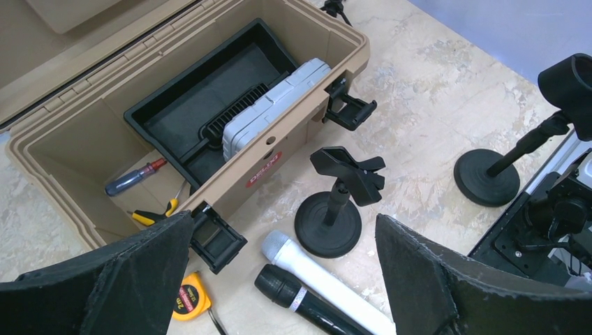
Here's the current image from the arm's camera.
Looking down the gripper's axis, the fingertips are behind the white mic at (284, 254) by 11.6 cm.
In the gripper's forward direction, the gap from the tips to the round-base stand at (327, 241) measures 15.1 cm.
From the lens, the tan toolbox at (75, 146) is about 40.9 cm away.
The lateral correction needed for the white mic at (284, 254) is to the left.
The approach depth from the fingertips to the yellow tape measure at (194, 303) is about 6.1 cm.
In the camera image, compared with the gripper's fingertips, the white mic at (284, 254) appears lower.
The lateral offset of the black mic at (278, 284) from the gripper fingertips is 2.3 cm left.
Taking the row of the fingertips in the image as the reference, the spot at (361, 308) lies below it.
